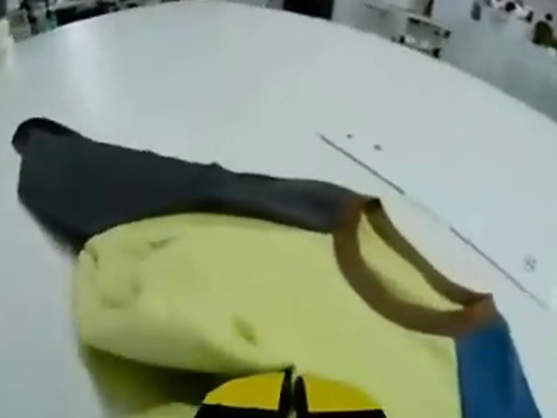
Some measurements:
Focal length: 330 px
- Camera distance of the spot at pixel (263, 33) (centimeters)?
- 75.8 cm
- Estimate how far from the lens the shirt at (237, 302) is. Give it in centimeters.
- 18.2 cm
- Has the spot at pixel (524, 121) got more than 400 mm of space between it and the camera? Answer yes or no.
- Yes
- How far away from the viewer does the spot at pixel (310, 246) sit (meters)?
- 0.232 m
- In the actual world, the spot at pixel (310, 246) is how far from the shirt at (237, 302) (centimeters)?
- 7.3 cm
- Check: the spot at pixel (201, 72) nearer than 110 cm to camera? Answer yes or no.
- Yes
